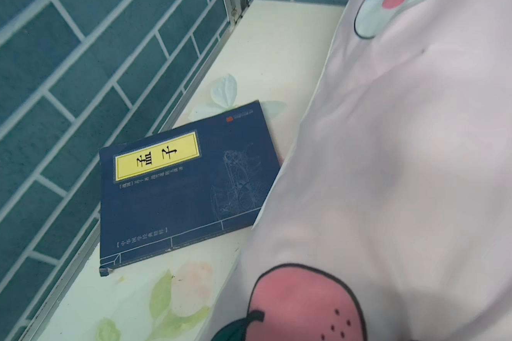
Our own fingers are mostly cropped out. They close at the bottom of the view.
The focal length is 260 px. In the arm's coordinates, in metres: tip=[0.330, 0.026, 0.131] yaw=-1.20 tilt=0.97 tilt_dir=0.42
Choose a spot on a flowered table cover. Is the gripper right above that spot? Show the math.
Flowered table cover: pixel (107, 312)
Spot straight below the gripper: (291, 339)
Error right in the picture ~ -0.166 m
Error up in the picture ~ 0.020 m
Picture right, in the arm's axes = (cos(yaw), sin(yaw)) = (cos(-1.20), sin(-1.20)) = (0.362, -0.932)
Picture up, in the arm's axes = (-sin(yaw), cos(yaw)) = (0.932, 0.362)
Move = error right * picture right + error up * picture up = -0.166 * (0.362, -0.932) + 0.020 * (0.932, 0.362) = (-0.041, 0.162) m
New position = tip + move = (0.330, 0.026) + (-0.041, 0.162) = (0.289, 0.188) m
Length of the move = sqrt((-0.041)**2 + 0.162**2) = 0.167 m
Lined up (within 0.02 m)? 0.167 >= 0.02, so no
